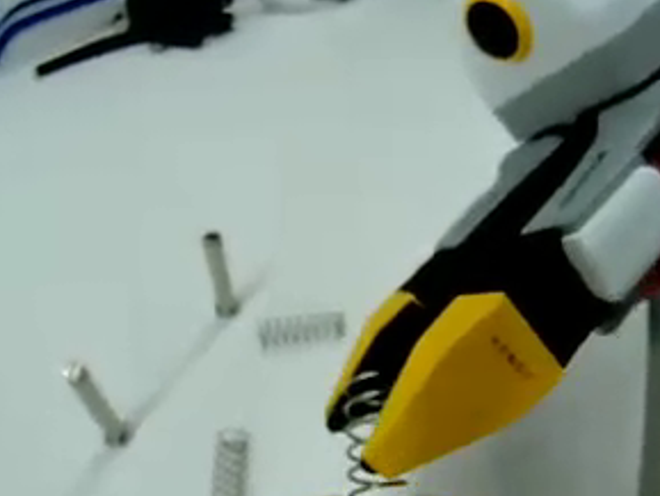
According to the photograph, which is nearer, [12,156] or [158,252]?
[158,252]

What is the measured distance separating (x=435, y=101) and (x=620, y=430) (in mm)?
452

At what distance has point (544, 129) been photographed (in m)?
0.16

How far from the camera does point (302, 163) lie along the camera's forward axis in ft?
1.47

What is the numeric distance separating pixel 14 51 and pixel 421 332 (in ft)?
7.92

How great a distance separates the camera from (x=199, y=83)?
644mm

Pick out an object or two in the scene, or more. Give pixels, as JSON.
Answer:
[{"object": "spring", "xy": [366, 483]}]

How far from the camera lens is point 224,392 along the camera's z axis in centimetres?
25.5

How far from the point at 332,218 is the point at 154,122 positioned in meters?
0.30

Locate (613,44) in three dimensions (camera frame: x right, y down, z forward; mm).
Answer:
(81, -61, 115)

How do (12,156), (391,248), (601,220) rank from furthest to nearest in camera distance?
(12,156)
(391,248)
(601,220)

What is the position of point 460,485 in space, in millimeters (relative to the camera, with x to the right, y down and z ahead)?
(61, 114, 206)

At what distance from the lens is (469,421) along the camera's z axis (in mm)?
103

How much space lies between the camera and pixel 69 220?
0.39 m

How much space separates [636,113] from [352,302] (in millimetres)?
216

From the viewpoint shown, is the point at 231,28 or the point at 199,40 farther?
the point at 231,28

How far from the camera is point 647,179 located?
0.327ft

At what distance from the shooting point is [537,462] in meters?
0.21
